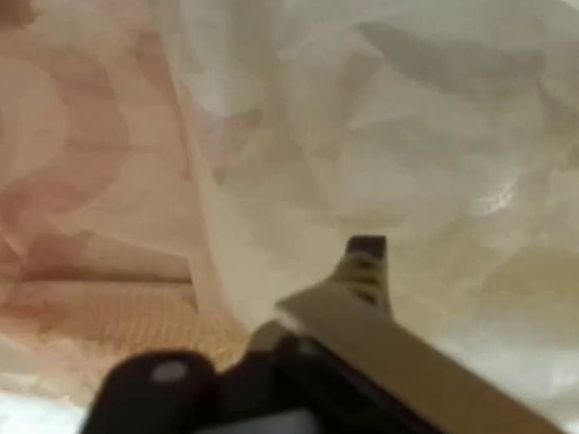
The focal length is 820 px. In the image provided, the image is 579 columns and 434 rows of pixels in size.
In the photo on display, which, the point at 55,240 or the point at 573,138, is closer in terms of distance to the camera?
the point at 573,138

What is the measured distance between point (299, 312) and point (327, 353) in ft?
0.037

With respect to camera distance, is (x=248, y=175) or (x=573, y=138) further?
(x=248, y=175)

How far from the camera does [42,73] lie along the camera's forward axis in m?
0.279

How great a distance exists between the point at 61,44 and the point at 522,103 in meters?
0.141

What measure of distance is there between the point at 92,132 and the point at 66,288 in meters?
0.131

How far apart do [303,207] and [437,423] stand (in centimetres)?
17.5

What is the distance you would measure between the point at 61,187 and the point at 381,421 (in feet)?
0.885

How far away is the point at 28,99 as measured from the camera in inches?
11.62

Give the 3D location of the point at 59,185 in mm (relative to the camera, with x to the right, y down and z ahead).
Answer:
(-87, -13, 341)

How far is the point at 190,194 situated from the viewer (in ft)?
1.051

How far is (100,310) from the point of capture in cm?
40.8

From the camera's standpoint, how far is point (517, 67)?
195mm

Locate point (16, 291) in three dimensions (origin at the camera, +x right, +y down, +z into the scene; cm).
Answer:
(-12.8, 3.5, 43.2)

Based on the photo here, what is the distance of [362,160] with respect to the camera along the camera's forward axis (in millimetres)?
239

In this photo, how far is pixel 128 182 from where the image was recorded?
12.92 inches

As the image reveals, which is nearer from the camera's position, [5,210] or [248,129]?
[248,129]

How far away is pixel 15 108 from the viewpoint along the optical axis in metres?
0.301

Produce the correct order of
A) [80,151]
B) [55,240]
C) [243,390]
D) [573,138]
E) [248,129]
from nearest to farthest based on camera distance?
1. [243,390]
2. [573,138]
3. [248,129]
4. [80,151]
5. [55,240]

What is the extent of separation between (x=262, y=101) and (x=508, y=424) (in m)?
0.153

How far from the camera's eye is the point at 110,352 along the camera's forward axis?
39.6 centimetres

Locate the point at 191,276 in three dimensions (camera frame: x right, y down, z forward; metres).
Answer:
(-0.040, 0.025, 0.369)

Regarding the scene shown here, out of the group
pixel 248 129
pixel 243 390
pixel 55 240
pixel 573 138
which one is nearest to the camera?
pixel 243 390
